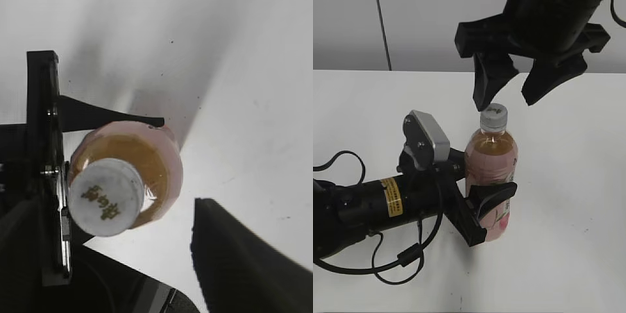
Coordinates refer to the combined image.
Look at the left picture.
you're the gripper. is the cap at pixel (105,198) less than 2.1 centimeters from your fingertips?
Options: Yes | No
Yes
